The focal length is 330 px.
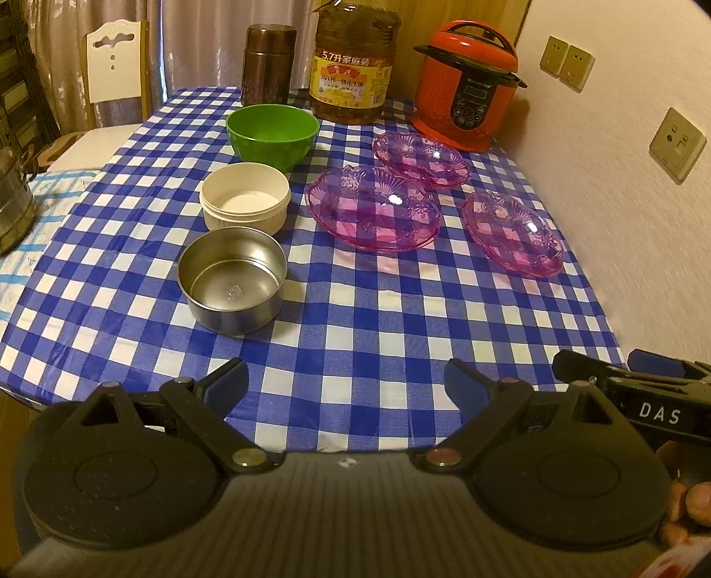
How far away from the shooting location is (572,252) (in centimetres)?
51.0

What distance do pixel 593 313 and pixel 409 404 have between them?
1.172ft

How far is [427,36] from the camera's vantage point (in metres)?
0.642

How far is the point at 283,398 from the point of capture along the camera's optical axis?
11.27 inches

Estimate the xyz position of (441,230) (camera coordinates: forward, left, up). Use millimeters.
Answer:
(478, -141, 75)

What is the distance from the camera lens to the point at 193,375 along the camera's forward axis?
0.282 m

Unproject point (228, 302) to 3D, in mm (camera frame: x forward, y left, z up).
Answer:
(339, 127, -22)

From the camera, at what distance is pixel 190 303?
0.944ft

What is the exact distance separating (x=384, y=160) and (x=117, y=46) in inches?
55.66

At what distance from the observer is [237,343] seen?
1.027 feet

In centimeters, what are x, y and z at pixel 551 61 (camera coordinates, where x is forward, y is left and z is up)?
(51.2, -45.7, 49.2)

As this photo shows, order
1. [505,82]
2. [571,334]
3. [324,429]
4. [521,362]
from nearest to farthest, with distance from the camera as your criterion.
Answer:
[324,429] → [521,362] → [571,334] → [505,82]

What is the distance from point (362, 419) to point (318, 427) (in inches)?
1.63

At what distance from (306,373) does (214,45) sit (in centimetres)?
170.7

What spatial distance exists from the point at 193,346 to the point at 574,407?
1.040ft

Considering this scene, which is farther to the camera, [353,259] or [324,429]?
[353,259]

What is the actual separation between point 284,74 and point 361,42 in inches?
7.84

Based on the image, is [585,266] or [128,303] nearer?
[128,303]

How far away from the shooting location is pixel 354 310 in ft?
1.187

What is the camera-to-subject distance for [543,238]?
0.478 metres

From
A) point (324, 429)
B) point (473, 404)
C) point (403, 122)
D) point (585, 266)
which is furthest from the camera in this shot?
point (403, 122)

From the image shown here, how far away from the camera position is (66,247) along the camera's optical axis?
1.109 ft

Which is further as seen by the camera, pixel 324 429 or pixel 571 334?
pixel 571 334
